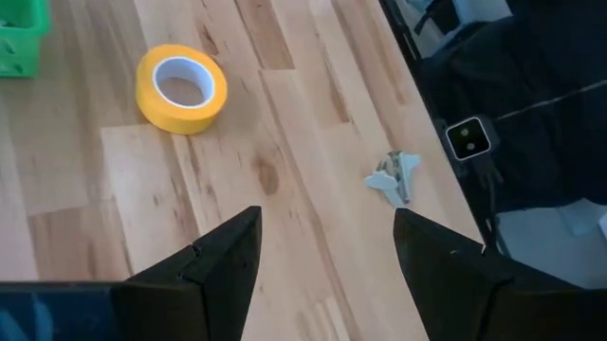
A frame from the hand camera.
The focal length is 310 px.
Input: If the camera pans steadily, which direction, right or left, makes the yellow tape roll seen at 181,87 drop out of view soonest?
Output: right
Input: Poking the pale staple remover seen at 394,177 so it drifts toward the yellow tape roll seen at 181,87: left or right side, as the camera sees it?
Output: right
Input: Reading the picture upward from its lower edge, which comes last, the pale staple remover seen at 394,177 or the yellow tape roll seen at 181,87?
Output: the yellow tape roll
